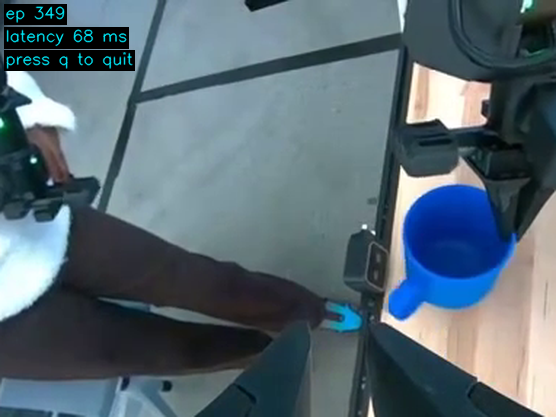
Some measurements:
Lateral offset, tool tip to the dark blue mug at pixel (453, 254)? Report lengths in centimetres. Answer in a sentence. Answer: The arm's lateral step to align the jaws with the dark blue mug at pixel (453, 254) is 12 centimeters to the right.
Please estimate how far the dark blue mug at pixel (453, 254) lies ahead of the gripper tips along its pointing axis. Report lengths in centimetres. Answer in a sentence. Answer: Depth-wise, along the approach, the dark blue mug at pixel (453, 254) lies in front of the fingers by 30 centimeters.
